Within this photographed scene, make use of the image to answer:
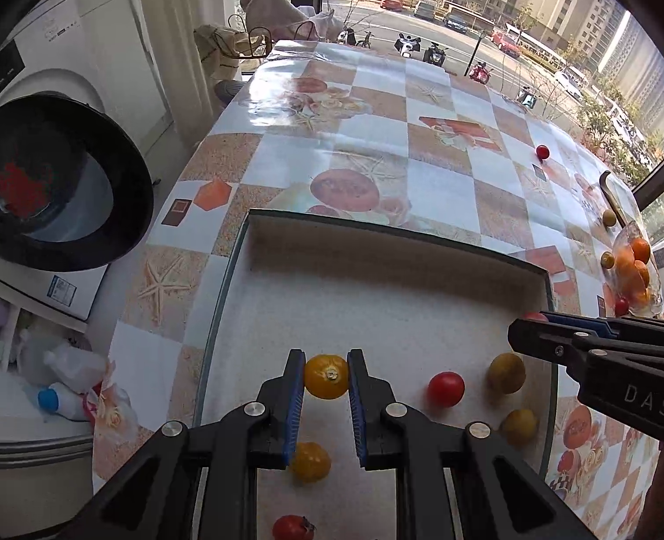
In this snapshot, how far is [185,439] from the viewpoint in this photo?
59mm

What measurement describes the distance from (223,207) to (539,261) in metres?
0.271

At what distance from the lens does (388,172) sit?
0.700 feet

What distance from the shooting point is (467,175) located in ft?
0.731

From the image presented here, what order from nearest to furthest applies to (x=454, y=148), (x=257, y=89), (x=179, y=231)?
(x=179, y=231), (x=454, y=148), (x=257, y=89)

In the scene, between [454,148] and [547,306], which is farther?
[454,148]

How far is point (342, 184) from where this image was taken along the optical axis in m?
0.204

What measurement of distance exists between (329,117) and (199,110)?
835 millimetres

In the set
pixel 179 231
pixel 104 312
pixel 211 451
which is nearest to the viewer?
pixel 211 451

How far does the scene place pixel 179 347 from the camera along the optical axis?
0.145 m

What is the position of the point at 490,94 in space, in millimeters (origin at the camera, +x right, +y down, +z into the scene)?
(239, -269, 297)

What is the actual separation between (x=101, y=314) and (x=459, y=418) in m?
0.983

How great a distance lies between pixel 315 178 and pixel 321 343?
125mm

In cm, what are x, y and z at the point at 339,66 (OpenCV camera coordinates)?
(1.2, -27.3, 28.9)

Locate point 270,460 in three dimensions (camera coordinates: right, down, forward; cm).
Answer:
(-1.7, 5.3, 6.1)

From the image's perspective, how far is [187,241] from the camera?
175 millimetres

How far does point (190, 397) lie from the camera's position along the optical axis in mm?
134

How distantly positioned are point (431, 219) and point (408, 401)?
5.21 inches

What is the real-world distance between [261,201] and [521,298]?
0.209 meters

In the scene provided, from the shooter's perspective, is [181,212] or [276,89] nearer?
[181,212]

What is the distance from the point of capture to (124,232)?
44.2 cm

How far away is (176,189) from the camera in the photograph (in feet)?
0.638

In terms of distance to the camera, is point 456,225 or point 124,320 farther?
point 456,225
